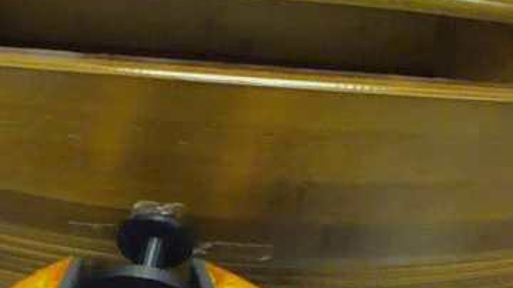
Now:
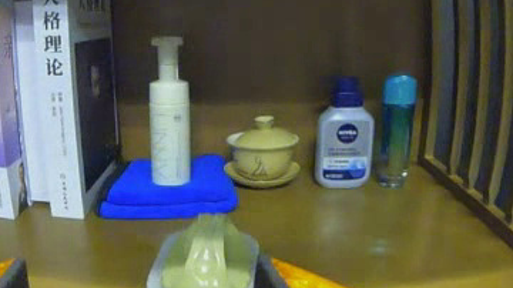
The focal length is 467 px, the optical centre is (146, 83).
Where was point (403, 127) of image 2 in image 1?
out of view
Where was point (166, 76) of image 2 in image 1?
out of view
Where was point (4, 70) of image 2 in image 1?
out of view
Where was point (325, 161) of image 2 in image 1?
out of view
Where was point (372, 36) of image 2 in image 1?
out of view
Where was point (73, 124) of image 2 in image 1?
out of view
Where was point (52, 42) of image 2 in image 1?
out of view
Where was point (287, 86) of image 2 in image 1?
out of view
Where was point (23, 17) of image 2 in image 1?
out of view
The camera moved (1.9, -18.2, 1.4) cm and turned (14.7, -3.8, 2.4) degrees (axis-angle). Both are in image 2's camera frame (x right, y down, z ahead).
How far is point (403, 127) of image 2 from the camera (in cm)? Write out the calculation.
In image 1: out of view, so can't triangulate
Estimated depth ~ 45.1 cm
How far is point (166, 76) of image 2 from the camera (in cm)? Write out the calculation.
In image 1: out of view, so can't triangulate
Estimated depth ~ 50.6 cm
